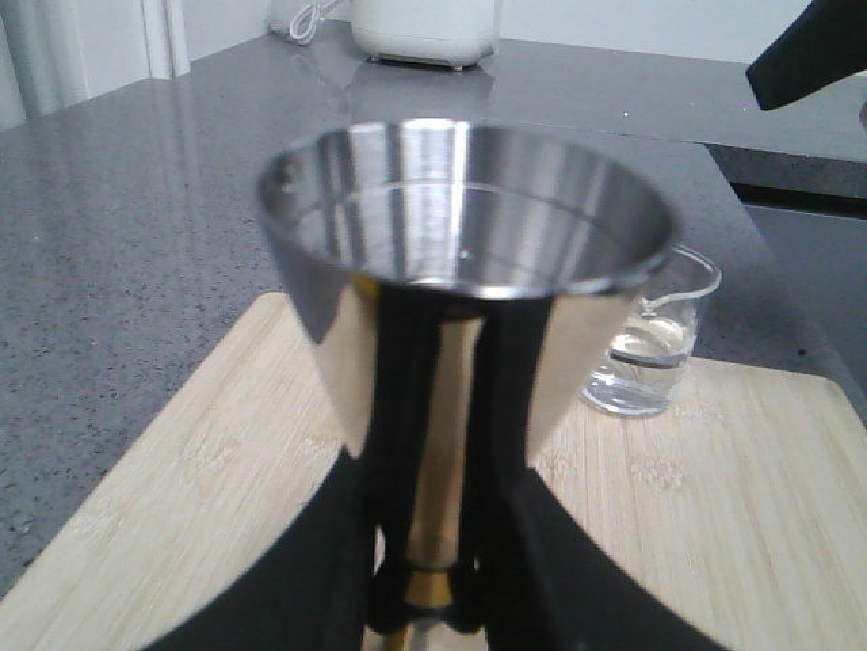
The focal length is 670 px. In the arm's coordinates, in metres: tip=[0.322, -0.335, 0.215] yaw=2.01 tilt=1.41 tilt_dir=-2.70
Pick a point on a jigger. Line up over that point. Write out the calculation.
Jigger: at (465, 263)
Spot straight below the gripper: (432, 488)
Gap right in the image: about 0.002 m
Gap up in the image: about 0.000 m
Image right, in the arm's axes = (cos(yaw), sin(yaw)) = (cos(2.01), sin(2.01)) = (-0.425, 0.905)
Image up, in the arm's axes = (-sin(yaw), cos(yaw)) = (-0.905, -0.425)
Move = gap right * image right + gap up * image up = 0.002 * (-0.425, 0.905) + 0.000 * (-0.905, -0.425) = (-0.001, 0.002) m
Target = tip + move = (0.322, -0.335) + (-0.001, 0.002) = (0.321, -0.333) m
Length of the move = sqrt((-0.001)^2 + 0.002^2) = 0.002 m
Lined up to begin with (within 0.02 m)? 0.002 < 0.02, so yes
